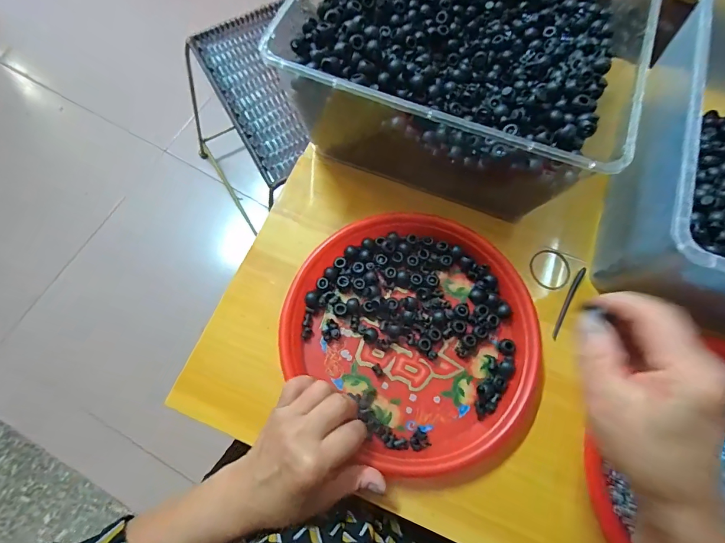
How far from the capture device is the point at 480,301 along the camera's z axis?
1.244 feet

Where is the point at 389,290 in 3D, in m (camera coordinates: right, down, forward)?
(0.028, 0.019, 0.386)

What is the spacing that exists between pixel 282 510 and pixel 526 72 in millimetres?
460

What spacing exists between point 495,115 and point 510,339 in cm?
21.1

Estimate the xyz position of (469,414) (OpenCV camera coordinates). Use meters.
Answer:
(0.101, 0.135, 0.352)

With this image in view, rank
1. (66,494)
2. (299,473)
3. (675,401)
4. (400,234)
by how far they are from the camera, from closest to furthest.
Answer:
(675,401)
(299,473)
(400,234)
(66,494)

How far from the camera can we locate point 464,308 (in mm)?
372

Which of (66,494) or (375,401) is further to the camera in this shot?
(66,494)

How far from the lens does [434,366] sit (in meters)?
0.362

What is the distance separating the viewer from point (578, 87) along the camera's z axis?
33.5 cm

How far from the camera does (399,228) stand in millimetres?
392

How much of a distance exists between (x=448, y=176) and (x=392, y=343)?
17.0 centimetres

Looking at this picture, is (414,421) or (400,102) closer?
(400,102)

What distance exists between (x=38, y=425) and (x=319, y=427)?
1.235 m

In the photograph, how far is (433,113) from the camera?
0.921 feet

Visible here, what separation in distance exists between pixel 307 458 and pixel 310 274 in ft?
0.547

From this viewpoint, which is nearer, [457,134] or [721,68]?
[457,134]

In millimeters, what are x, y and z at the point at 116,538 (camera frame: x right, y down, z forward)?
(-183, 198, 277)

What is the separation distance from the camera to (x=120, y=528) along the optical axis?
0.281 meters

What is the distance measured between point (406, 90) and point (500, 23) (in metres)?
0.172

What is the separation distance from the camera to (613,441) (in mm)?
204

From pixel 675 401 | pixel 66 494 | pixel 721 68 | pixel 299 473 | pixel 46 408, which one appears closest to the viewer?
pixel 675 401

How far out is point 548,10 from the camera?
399 mm
